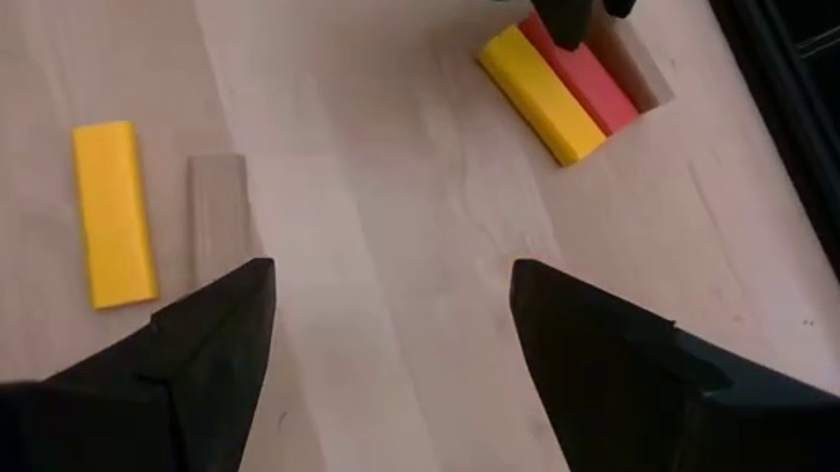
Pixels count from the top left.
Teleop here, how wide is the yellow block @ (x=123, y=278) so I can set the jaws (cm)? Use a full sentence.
The width of the yellow block @ (x=123, y=278) is 2.3cm.
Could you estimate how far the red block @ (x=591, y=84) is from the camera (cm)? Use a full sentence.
The red block @ (x=591, y=84) has a depth from the camera of 26.9cm.
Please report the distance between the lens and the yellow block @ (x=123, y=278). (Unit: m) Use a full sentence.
In this image, the depth of the yellow block @ (x=123, y=278) is roughly 0.207m.
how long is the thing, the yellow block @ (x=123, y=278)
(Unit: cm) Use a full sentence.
Tip to tip, the yellow block @ (x=123, y=278) measures about 7.3cm.
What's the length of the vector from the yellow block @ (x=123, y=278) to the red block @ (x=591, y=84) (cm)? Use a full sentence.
A string stretched from the yellow block @ (x=123, y=278) to the red block @ (x=591, y=84) would measure 23.9cm.
